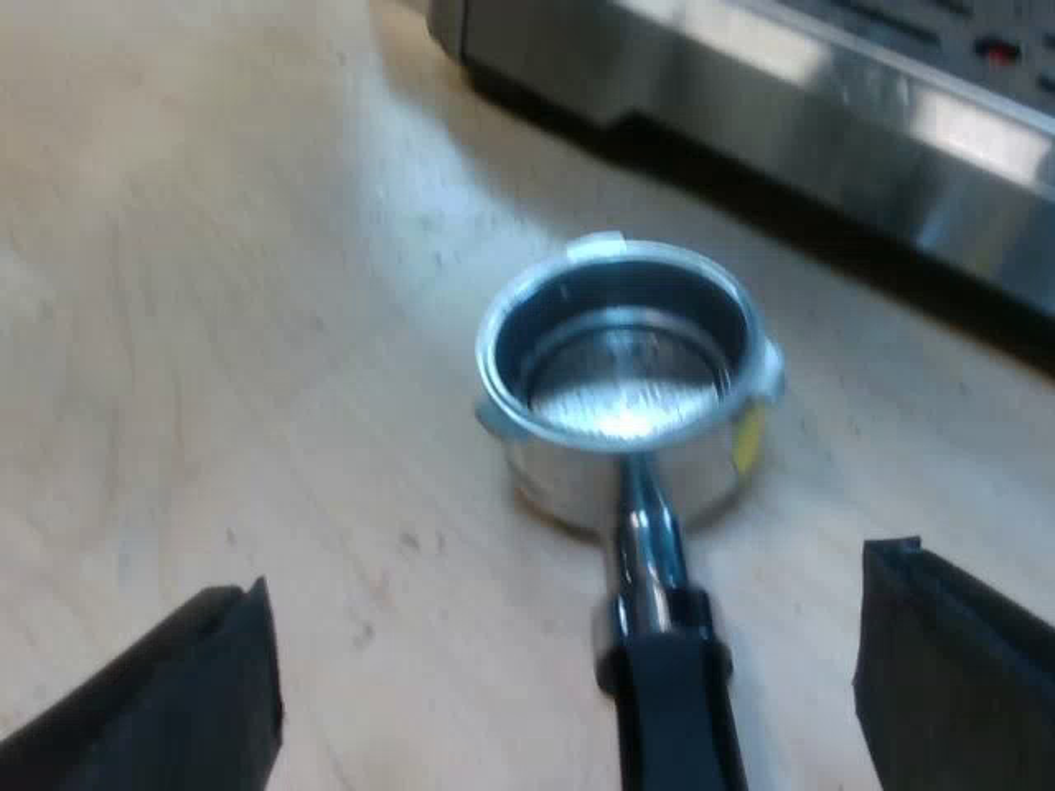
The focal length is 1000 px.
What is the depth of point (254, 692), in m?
0.101
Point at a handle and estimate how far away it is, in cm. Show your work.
Pixel: (665, 679)
Edges: (618, 722), (731, 708)
Apparent size = √((731 - 618)² + (722 - 708)²) = 114 px
Actual size ≈ 2.0 cm
Depth = focal length × actual size / apparent size = 1000 × 2.0 / 114 = 17.5 cm
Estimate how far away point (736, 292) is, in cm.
21.8
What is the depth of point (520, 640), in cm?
21.3
